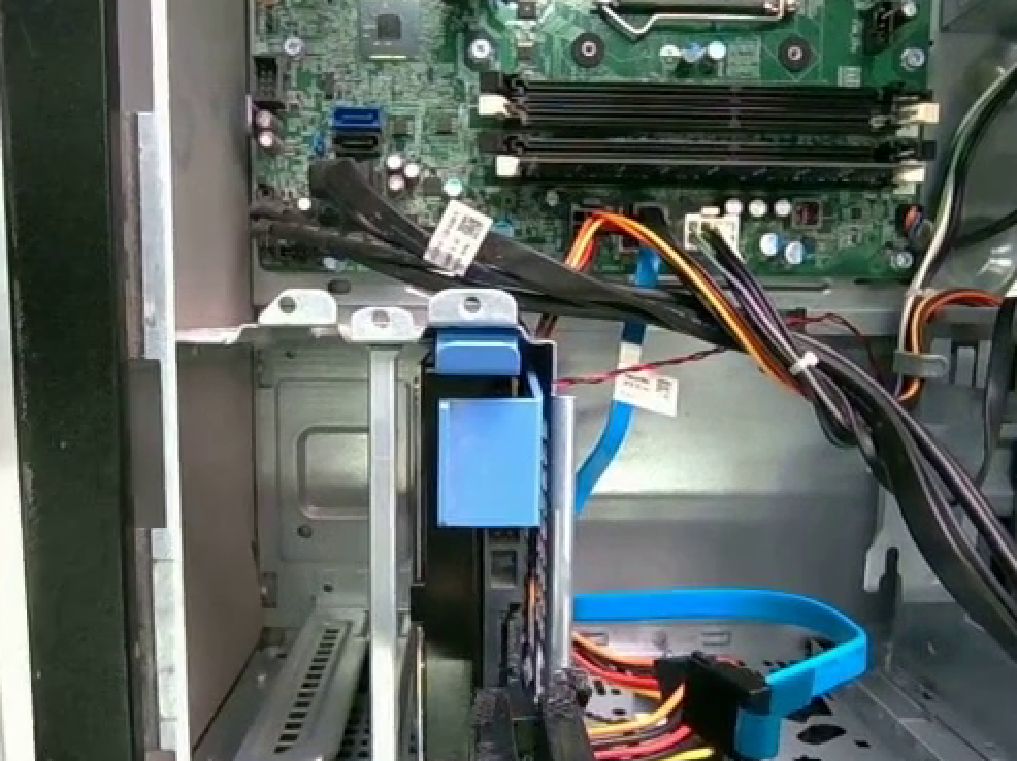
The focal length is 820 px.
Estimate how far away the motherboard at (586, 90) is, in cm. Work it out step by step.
Physical span ≈ 23.5 cm
Endpoints: (252, 90), (925, 90)
Span in the image = 925 - 252 = 673 px
Depth = focal length * physical span / span in the image = 820 * 23.5 / 673 = 28.6 cm
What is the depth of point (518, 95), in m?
0.279
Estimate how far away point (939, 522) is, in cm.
20.9
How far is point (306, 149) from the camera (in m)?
0.290
